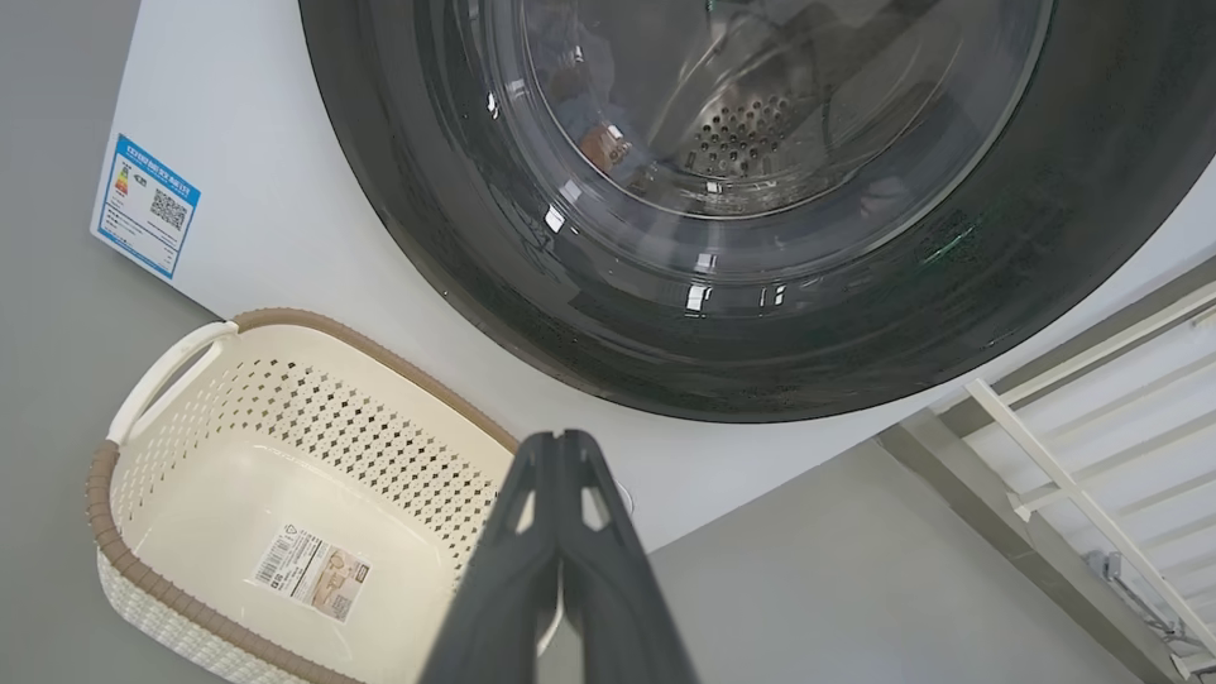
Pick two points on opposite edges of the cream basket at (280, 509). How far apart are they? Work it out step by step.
Actual size ≈ 22.7 cm
Opposite edges: (211, 670), (357, 334)
Size in the image = √((357 - 211)² + (670 - 334)²) = 366 px
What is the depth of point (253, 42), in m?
0.364
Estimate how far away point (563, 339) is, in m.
0.413
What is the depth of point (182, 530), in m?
0.437
